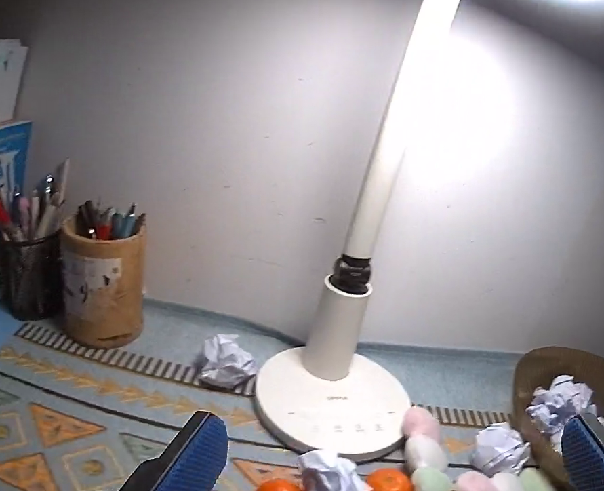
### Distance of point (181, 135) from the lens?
Point (181, 135) sits about 42.3 cm away.

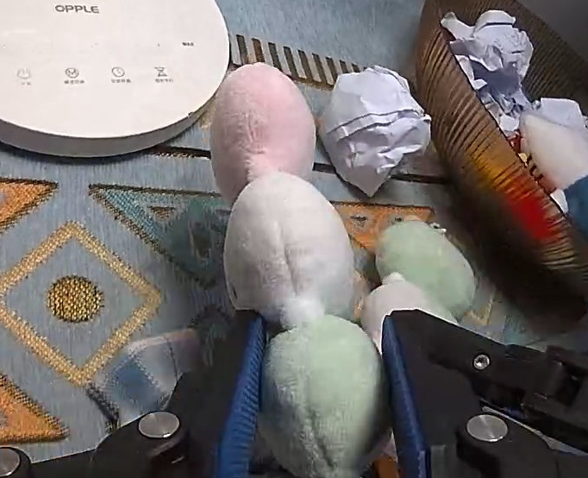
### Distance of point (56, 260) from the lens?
Point (56, 260) sits about 16.6 cm away.

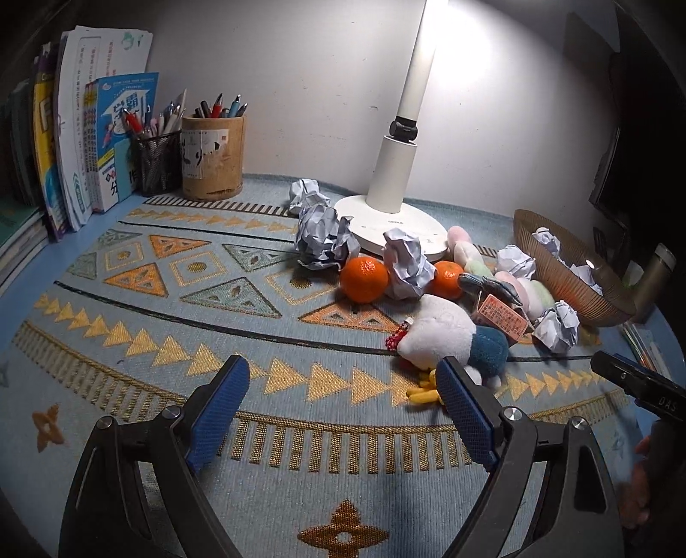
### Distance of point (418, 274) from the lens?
Point (418, 274) sits about 20.5 cm away.

